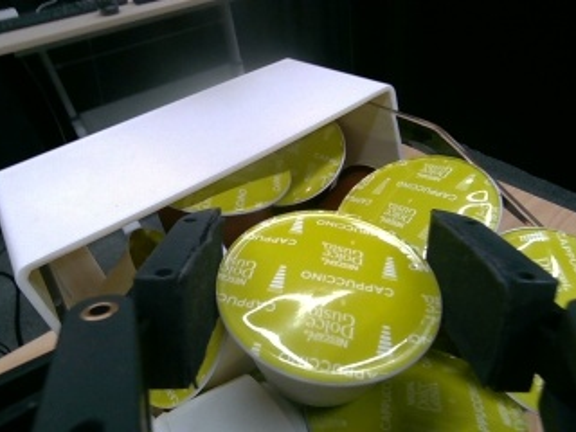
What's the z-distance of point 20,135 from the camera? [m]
That's 1.249 meters.
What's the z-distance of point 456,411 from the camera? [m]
That's 0.094 meters.
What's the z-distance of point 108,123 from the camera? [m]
That's 1.579 meters.
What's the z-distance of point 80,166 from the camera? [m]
That's 0.129 meters.
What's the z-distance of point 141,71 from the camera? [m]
That's 1.621 meters.
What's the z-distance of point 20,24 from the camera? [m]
That's 1.117 meters.
